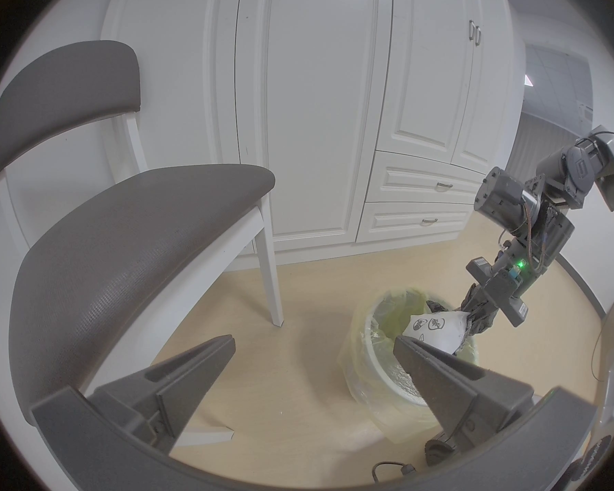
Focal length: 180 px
Q1. The surface at (373, 269) nearer to the lens than the surface at (239, 389)? Return a boolean.
A1. false

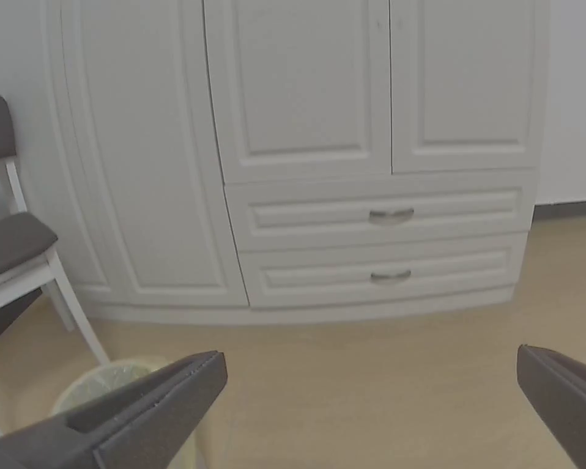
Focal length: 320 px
Q2. The surface at (254, 306) nearer to the lens than the surface at (529, 189)? Return a boolean.
A2. false

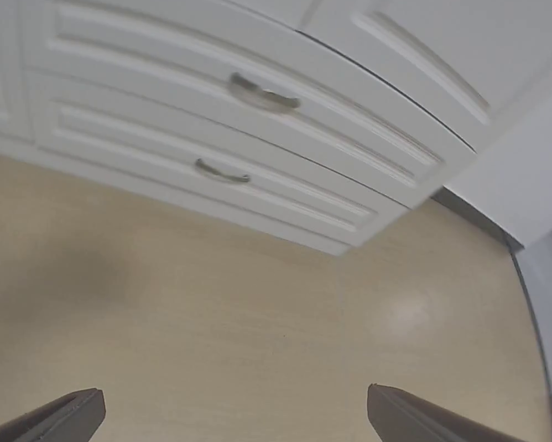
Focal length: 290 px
Q3. The surface at (287, 239) nearer to the lens than the surface at (235, 388)? Return a boolean.
A3. false

